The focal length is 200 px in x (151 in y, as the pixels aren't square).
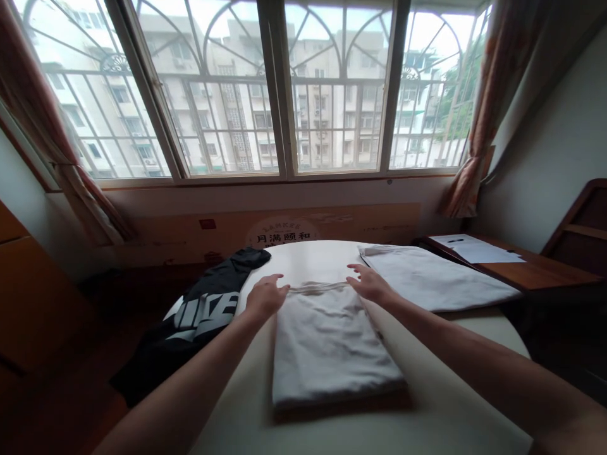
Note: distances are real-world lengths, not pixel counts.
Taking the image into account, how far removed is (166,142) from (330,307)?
5.044 ft

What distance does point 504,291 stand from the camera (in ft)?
1.49

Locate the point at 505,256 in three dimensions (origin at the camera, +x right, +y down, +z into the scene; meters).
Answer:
(1.190, 0.225, 1.143)

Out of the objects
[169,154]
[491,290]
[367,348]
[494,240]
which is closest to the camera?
[367,348]

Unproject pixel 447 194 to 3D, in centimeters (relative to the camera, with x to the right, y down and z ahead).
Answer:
(120.5, -36.6, 164.0)

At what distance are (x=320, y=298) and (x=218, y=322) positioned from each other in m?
0.24

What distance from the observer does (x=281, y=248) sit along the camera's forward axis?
5.171ft

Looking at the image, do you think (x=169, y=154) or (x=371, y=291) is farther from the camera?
(x=169, y=154)

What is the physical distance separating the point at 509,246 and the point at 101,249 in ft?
8.82

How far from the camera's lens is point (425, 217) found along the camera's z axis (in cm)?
168.6

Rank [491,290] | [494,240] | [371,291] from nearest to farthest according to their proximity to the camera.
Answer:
[371,291] < [491,290] < [494,240]

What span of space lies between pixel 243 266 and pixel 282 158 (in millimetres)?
1074

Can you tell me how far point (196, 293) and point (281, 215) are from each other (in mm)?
1147

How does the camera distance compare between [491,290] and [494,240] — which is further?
[494,240]

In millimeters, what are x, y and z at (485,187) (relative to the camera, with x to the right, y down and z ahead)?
(1464, -423, 1570)

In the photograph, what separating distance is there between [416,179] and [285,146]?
41.70 inches

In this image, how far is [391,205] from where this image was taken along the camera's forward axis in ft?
5.40

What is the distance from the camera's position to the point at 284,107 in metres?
1.25

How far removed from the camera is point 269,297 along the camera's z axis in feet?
1.33

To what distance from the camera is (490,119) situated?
1267mm

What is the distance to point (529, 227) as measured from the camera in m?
1.29

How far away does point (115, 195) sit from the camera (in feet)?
4.37

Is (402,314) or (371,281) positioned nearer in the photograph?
(402,314)
